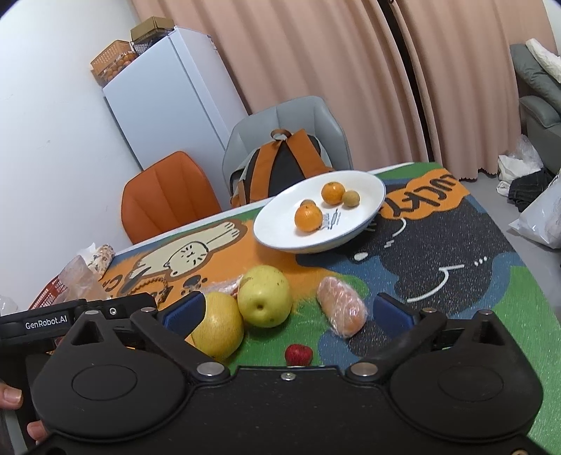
Question: What's the z-distance of pixel x=250, y=259 from the camera? In inches, please. Round it. Reply in plain English.
Answer: Somewhere near 16 inches.

Question: What's the z-distance of pixel x=480, y=126 from the camera? In inches, please. Round it. Reply in plain English.
Answer: Somewhere near 49 inches.

Question: What's the z-distance of pixel x=390, y=116 from the camera? In inches, please. Round it. Reply in plain English.
Answer: Somewhere near 53 inches.

Question: What's the z-distance of pixel x=333, y=280 from the camera? In inches, please. Round it. Reply in plain English.
Answer: Somewhere near 10 inches.

Question: What's the z-distance of pixel x=149, y=42 from the camera? In inches, please. Round it. Reply in plain English.
Answer: Somewhere near 35 inches.

Question: What's the z-distance of pixel x=429, y=75 from the camera? In inches, please. Round it. Reply in plain English.
Answer: Somewhere near 44 inches.

Question: Not the pixel distance, the real one: how far is pixel x=429, y=75 from pixel x=480, y=126? In inches, please. Round it. Reply in plain English.
Answer: Roughly 20 inches.

Question: What's the distance to pixel x=165, y=87 from the camera position? In inches, please. Round it. Reply in plain English.
Answer: 38 inches or so.

